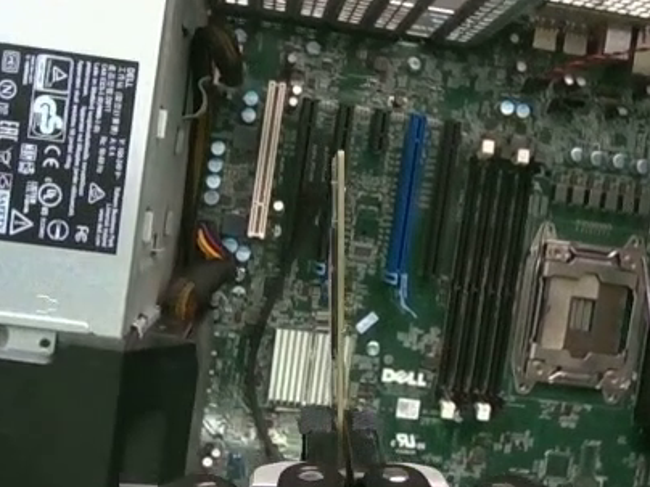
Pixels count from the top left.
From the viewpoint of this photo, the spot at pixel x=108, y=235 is 20.8 centimetres away.
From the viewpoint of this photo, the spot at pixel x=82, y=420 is 20.8 centimetres away.
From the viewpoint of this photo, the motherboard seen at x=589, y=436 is 38.8 centimetres away.
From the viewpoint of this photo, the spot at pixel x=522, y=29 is 36.4 centimetres away.
